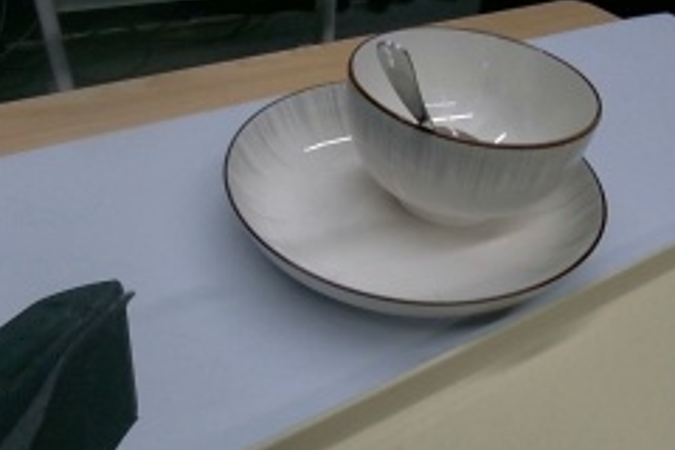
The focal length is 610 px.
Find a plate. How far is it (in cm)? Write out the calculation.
Pixel: (397, 265)
Edge pixels: (229, 156), (574, 266)
Size in the image = √((574 − 229)² + (266 − 156)²) = 362 px
Actual size ≈ 16.5 cm
Depth = focal length × actual size ÷ size in the image = 610 × 16.5 ÷ 362 = 27.8 cm
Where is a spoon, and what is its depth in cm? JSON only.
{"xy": [389, 52], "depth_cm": 30.4}
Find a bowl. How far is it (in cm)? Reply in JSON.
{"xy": [507, 91], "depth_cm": 31.3}
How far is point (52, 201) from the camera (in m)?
0.304
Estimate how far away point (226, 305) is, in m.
0.264
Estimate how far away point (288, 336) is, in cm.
25.5
